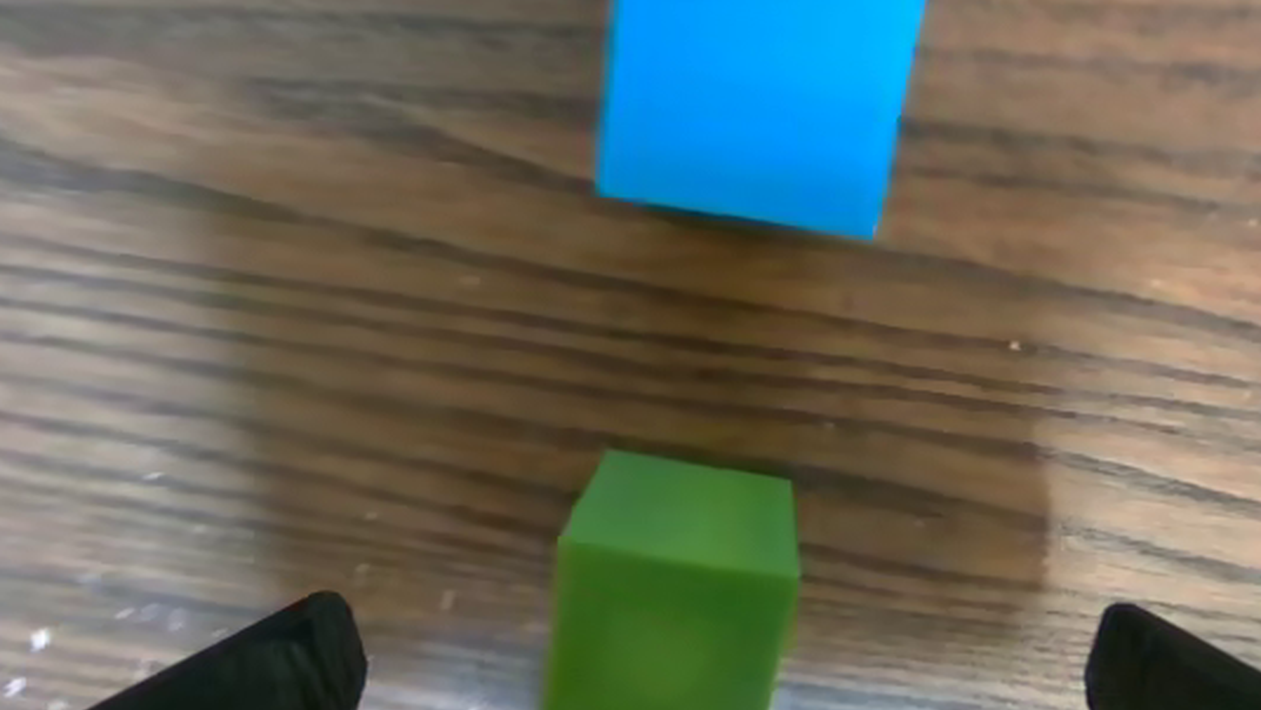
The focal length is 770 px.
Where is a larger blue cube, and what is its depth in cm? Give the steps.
Position in the image: (761, 57)
Edge pixels: (608, 71), (903, 106)
Size in the image = √((903 - 608)² + (106 - 71)²) = 297 px
True size ≈ 2.7 cm
Depth = focal length · true size / size in the image = 770 · 2.7 / 297 = 7.0 cm
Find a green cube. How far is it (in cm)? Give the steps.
Position in the image: (678, 563)
Edge pixels: (556, 587), (788, 625)
Size in the image = √((788 - 556)² + (625 - 587)²) = 235 px
True size ≈ 2.5 cm
Depth = focal length · true size / size in the image = 770 · 2.5 / 235 = 8.2 cm
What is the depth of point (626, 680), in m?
0.086
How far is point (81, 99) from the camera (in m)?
0.096
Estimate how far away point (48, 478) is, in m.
0.111
